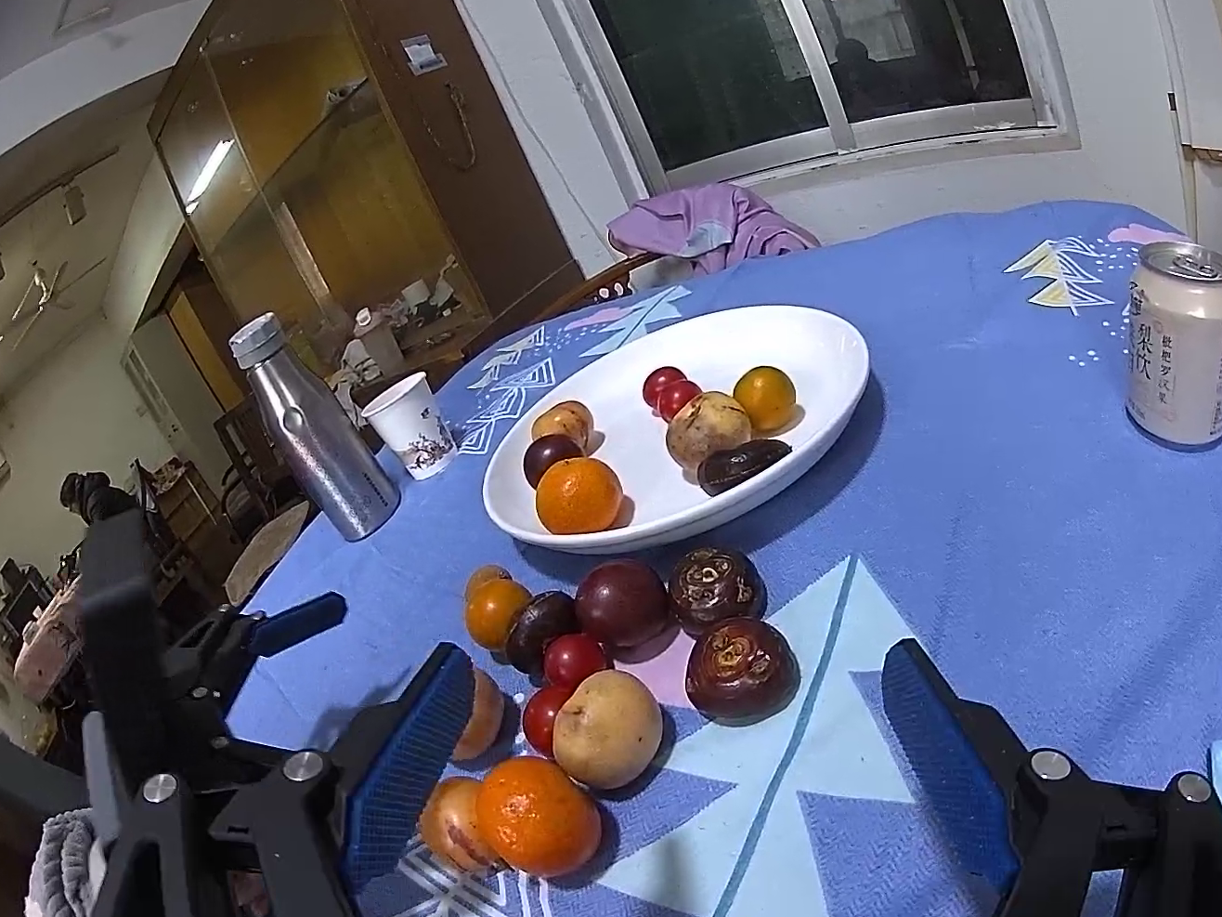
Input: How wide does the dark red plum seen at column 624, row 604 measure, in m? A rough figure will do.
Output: 0.04
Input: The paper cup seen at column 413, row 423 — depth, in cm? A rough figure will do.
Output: 48
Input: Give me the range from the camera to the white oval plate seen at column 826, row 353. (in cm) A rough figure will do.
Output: 36
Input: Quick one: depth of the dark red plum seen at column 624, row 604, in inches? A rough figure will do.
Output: 9
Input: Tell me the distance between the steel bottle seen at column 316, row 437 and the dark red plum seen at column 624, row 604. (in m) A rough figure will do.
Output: 0.35
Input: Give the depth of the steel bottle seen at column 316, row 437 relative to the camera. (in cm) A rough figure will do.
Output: 42
